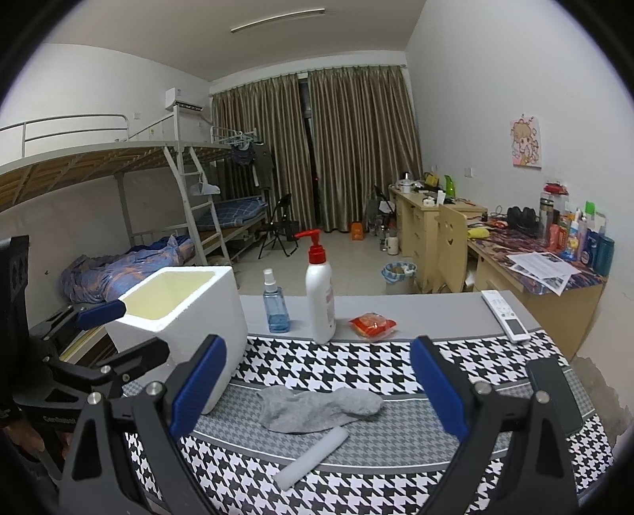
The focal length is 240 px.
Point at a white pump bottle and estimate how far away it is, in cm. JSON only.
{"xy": [320, 289], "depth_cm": 38.3}
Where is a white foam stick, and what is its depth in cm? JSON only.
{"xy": [313, 460], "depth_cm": 21.4}
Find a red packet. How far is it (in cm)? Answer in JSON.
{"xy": [373, 326], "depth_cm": 41.9}
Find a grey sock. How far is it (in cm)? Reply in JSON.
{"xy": [317, 408], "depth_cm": 27.9}
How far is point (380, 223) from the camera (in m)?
3.271
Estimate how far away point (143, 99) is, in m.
1.878
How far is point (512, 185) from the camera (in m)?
1.122
